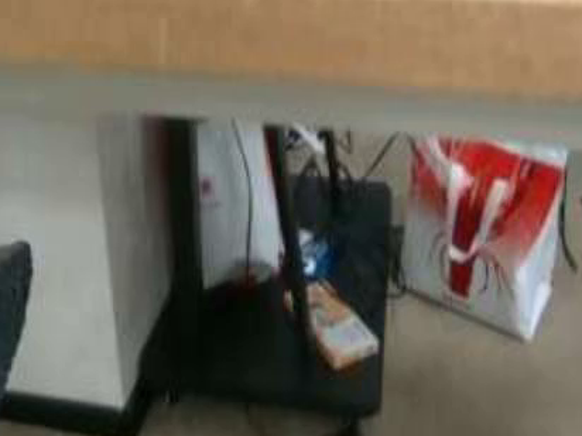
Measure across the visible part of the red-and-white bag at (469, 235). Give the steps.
Actual span ≈ 29.0 cm
Opposite edges: (406, 228), (557, 245)
Apparent span = √((557 − 406)² + (245 − 228)²) = 152 px
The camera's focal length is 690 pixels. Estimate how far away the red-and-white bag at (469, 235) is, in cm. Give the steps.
Distance from the camera = focal length × actual span ÷ apparent span = 690 × 29.0 ÷ 152 = 131.6 cm
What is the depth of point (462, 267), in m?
1.359
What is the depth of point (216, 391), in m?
1.167
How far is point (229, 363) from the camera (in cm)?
119.1
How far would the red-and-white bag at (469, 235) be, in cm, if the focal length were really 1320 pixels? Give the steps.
Distance from the camera = focal length × actual span ÷ apparent span = 1320 × 29.0 ÷ 152 = 251.8 cm
